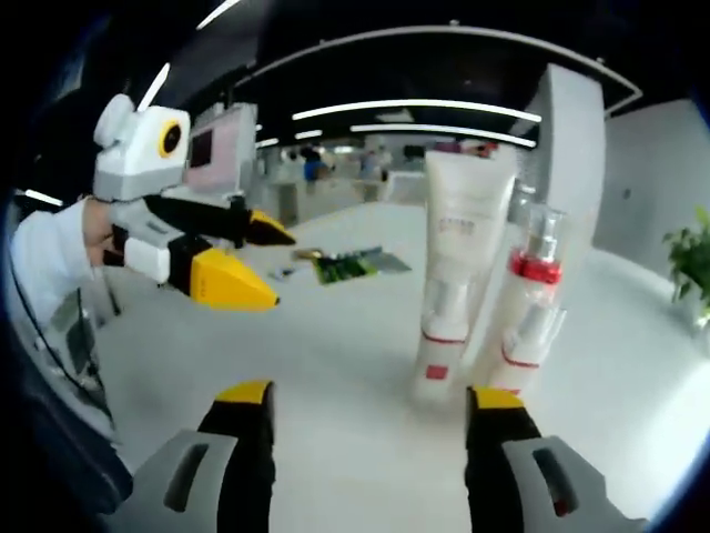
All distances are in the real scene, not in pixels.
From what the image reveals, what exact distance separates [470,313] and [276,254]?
1.395 ft

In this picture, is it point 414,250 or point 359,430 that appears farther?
point 414,250

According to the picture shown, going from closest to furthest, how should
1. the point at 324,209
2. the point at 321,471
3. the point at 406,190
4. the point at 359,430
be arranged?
the point at 321,471 < the point at 359,430 < the point at 406,190 < the point at 324,209

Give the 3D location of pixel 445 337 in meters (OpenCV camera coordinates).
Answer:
(0.045, 0.035, 0.132)

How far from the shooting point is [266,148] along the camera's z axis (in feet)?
12.041

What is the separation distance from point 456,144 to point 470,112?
807mm

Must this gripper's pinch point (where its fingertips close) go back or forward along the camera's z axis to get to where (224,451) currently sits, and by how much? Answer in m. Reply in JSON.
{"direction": "back", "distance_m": 0.079}

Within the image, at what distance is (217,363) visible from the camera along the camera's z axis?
0.200 metres

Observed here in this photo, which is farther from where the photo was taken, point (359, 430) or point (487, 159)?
point (359, 430)

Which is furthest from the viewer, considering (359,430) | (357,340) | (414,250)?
(414,250)

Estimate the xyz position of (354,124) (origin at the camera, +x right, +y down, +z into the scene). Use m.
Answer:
(-0.288, -2.868, 3.752)

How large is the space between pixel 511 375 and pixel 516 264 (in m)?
0.071

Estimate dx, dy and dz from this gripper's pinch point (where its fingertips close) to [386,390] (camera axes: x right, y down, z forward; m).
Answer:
(0.004, 0.043, 0.063)

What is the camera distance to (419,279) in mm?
383

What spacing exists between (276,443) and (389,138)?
4.693m

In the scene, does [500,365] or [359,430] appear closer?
[500,365]

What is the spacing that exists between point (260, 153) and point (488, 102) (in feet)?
14.859

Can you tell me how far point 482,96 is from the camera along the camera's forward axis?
10.146ft

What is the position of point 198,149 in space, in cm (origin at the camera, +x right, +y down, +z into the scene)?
(-54.4, -40.7, 51.5)

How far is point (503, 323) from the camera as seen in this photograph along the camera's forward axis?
0.141 metres

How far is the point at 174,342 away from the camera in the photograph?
0.215 metres

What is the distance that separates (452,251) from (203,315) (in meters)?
0.323

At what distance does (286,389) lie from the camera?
18.5cm

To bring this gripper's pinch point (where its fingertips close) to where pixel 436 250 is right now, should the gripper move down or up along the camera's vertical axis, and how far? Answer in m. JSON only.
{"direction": "up", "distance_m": 0.074}

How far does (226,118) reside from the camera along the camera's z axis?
0.441 meters

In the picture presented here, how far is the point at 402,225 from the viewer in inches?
27.39

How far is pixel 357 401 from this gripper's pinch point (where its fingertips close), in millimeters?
74
